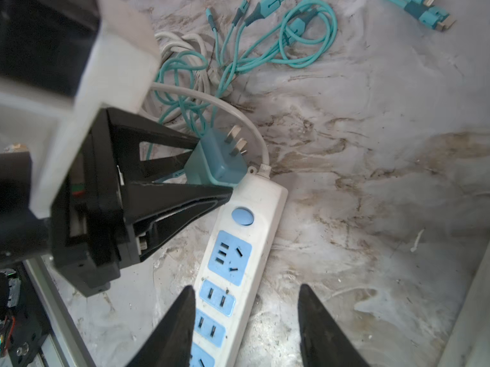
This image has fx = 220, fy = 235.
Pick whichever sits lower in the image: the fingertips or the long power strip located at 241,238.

The fingertips.

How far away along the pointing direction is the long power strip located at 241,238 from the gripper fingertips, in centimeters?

7.9 cm.

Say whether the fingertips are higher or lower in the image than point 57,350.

Higher.

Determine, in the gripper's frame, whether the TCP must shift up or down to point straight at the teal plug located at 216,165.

Up.

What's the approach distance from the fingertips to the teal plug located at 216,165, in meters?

0.080 m.

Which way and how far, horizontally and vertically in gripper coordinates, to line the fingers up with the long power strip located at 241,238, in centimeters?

Left by 0.5 cm / down by 4.0 cm.

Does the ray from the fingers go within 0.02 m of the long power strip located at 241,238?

No.

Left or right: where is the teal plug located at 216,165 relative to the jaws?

Left.

